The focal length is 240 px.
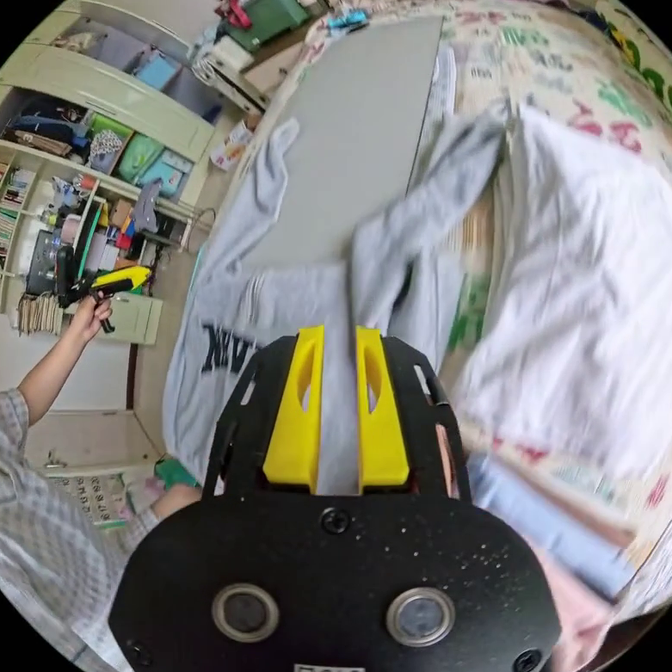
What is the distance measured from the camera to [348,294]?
28.2 cm

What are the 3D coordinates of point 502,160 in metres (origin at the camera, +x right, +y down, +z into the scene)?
(0.209, -0.221, 0.213)

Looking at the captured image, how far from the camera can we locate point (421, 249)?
0.827 ft

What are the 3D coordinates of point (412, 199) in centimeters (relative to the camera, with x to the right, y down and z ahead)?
(9.6, -17.3, 26.9)

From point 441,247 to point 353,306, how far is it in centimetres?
12.5

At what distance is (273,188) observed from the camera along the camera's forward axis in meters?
0.404

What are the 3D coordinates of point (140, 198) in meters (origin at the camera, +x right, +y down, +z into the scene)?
(-1.198, -0.834, 1.047)

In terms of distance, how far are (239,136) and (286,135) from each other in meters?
1.301

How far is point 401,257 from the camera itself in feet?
0.847

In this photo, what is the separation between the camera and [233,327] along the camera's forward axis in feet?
1.193

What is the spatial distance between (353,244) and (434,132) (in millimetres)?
223

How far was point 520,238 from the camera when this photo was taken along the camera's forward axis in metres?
0.191

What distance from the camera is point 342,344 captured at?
275 mm

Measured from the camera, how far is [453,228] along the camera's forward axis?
248 mm

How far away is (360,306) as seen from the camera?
266 millimetres

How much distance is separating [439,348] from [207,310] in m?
0.390
